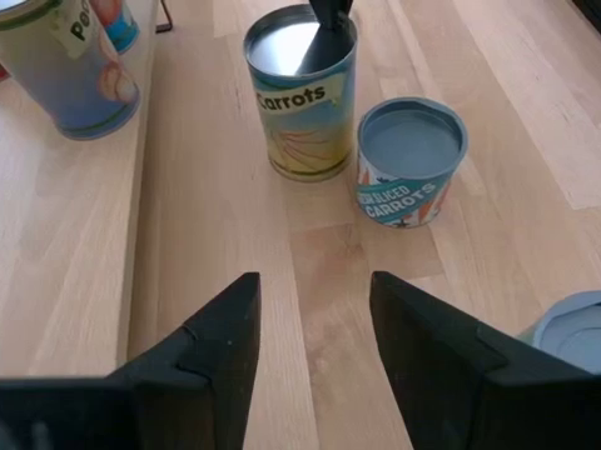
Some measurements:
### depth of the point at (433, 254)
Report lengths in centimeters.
About 27.0 cm

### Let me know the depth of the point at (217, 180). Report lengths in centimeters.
About 31.6 cm

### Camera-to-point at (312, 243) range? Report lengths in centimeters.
About 28.2 cm

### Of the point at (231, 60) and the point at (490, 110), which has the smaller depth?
The point at (490, 110)

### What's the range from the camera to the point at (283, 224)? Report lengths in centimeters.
About 29.1 cm

